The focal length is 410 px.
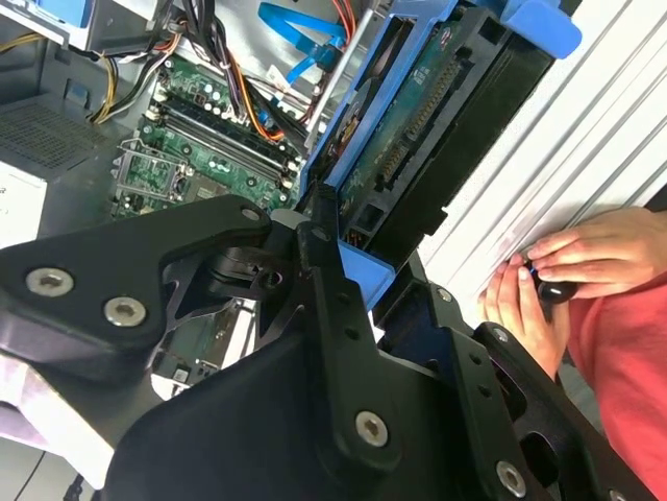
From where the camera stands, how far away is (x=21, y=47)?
0.369 metres

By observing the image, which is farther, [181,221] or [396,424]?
[181,221]

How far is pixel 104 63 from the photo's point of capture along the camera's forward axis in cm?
40.6

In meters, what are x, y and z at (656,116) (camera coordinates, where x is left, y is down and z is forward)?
(-0.341, -0.138, 0.430)

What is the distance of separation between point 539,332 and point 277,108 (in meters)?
0.397

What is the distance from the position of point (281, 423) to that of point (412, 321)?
0.221 ft

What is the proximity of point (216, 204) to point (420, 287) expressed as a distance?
0.069 meters

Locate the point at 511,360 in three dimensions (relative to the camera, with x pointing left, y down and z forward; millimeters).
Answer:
(-49, 31, 113)

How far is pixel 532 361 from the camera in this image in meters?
0.116

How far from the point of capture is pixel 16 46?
362 millimetres

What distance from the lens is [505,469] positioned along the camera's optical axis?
71 mm

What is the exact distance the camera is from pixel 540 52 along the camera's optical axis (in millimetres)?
105

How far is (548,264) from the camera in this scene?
47.1 centimetres

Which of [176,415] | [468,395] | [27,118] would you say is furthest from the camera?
[27,118]

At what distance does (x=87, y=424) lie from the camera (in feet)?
0.202

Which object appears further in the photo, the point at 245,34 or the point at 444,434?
the point at 245,34

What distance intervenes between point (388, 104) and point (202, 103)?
0.320m

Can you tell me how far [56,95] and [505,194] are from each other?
0.499 metres

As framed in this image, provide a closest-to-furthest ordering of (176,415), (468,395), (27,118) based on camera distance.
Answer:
(176,415) < (468,395) < (27,118)

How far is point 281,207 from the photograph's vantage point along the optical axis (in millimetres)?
469

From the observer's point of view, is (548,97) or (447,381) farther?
(548,97)

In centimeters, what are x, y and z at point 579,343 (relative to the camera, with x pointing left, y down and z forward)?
(-43.8, 17.0, 72.2)
